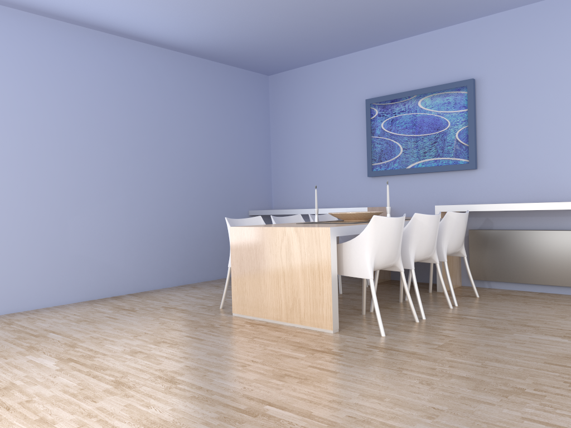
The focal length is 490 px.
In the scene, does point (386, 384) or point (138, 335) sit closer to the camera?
point (386, 384)

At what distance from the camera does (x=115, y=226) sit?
5.10 meters

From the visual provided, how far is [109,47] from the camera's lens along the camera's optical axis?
5.07 m

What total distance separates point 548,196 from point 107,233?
14.0 feet

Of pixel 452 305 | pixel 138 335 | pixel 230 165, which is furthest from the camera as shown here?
pixel 230 165

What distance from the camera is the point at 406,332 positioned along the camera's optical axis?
3.30 m

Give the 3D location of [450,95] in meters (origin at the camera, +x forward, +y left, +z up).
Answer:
(5.07, -1.70, 1.22)

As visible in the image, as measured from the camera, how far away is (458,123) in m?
5.03

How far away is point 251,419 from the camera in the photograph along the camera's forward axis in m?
2.00

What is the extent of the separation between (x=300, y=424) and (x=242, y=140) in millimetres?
4892

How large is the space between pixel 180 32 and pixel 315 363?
380 centimetres

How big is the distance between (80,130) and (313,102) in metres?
2.87

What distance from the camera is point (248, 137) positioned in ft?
21.4

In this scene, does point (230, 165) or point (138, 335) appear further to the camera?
point (230, 165)

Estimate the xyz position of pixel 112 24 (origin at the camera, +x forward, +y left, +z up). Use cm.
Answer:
(483, 169, 185)

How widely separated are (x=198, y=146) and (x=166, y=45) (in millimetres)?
1174

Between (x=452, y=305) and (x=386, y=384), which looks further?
(x=452, y=305)

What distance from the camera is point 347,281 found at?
223 inches

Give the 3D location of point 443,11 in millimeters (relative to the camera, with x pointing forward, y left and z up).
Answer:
(4732, -1508, 1940)

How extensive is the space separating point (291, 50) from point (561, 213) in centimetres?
335

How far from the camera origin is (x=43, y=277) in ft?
14.9

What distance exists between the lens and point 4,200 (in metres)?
4.31

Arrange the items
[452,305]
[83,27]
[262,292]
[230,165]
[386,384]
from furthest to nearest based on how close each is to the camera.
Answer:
[230,165], [83,27], [452,305], [262,292], [386,384]
